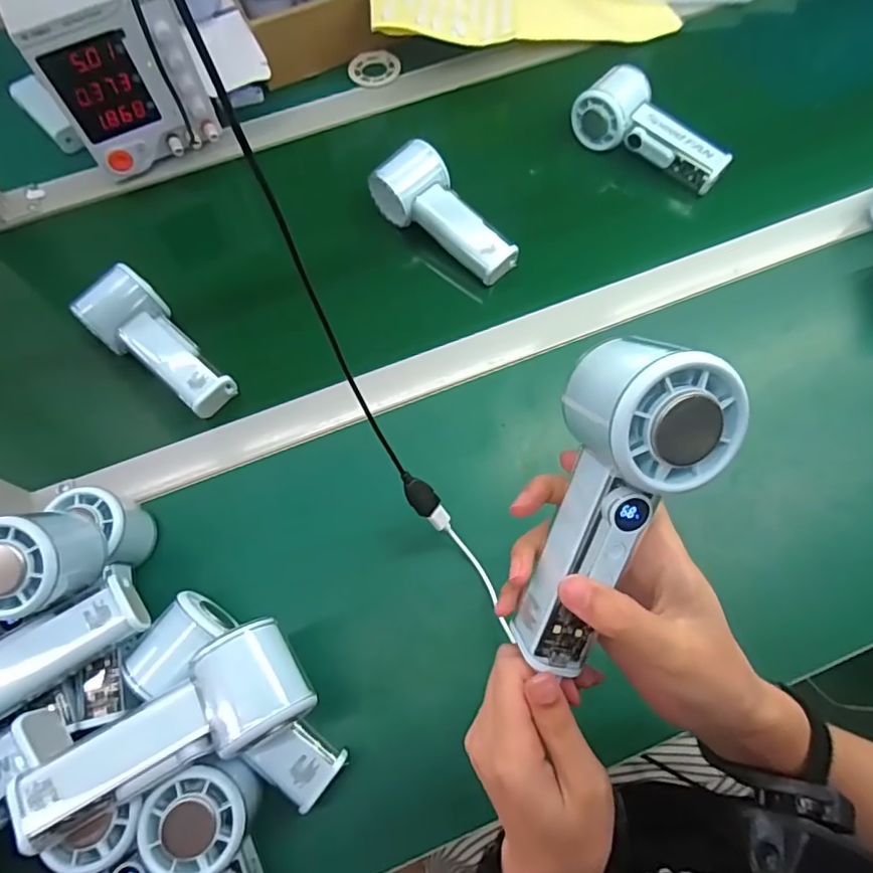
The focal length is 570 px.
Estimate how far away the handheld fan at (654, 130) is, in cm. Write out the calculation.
Opposite edges: (590, 88), (705, 194)
Real size ≈ 15.2 cm
Apparent size = sqrt((705 - 590)^2 + (194 - 88)^2) = 156 px
Depth = focal length * real size / apparent size = 570 * 15.2 / 156 = 55.5 cm
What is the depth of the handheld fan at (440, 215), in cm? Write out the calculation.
Opposite edges: (388, 158), (494, 284)
Real size ≈ 14.9 cm
Apparent size = sqrt((494 - 388)^2 + (284 - 158)^2) = 165 px
Depth = focal length * real size / apparent size = 570 * 14.9 / 165 = 51.5 cm
